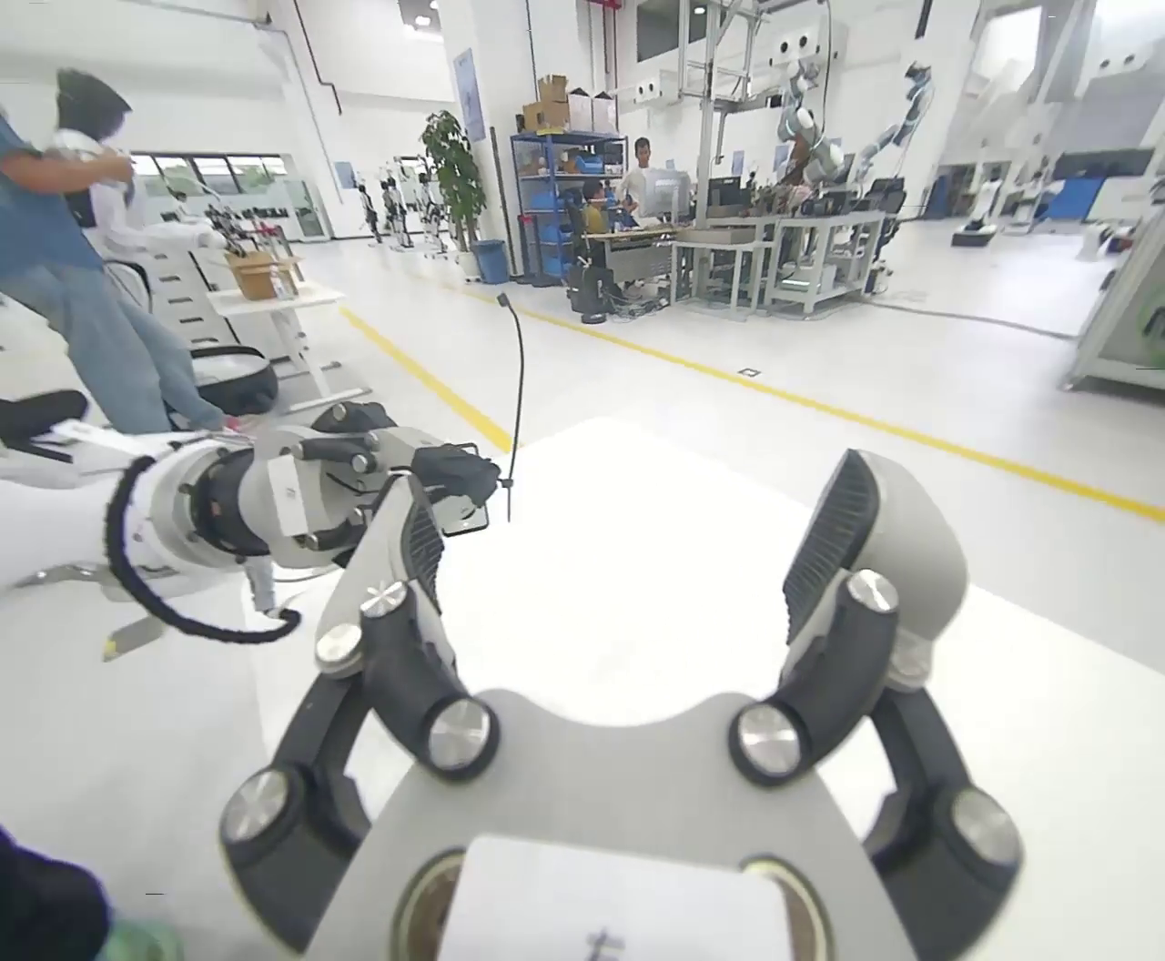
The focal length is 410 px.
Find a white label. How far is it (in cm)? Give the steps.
Pixel: (528, 899)
Edges: (454, 898), (782, 898)
Span in pixels = 782 - 454 = 328 px
Physical span ≈ 3.6 cm
Depth = focal length × physical span / span in pixels = 410 × 3.6 / 328 = 4.5 cm
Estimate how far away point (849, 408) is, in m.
2.231
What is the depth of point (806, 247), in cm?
374.4
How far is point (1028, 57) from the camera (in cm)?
402.5
